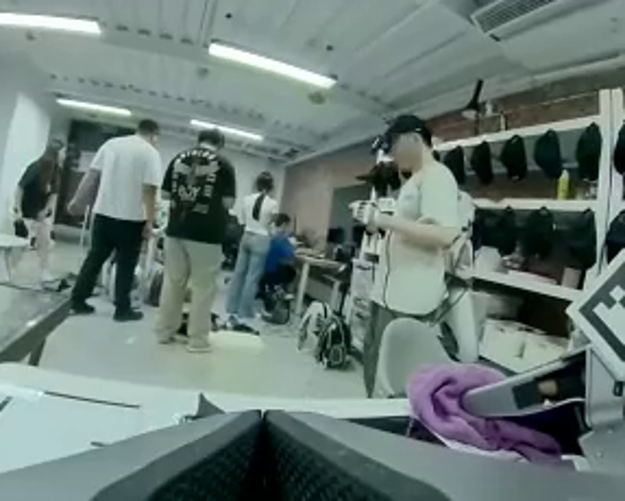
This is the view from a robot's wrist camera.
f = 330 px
Operator: What is the true 3D distance from the spot at pixel (268, 64) to the spot at pixel (112, 188) (m)?
Robot: The real-world distance between the spot at pixel (268, 64) and the spot at pixel (112, 188) is approximately 1.81 m.
Operator: How far from the camera would you say the spot at pixel (164, 367) is (m)?
Robot: In camera coordinates, the spot at pixel (164, 367) has a depth of 1.97 m.
Operator: what depth is the spot at pixel (268, 64) at
I need it in m.
Robot: The spot at pixel (268, 64) lies at roughly 2.81 m from the camera.
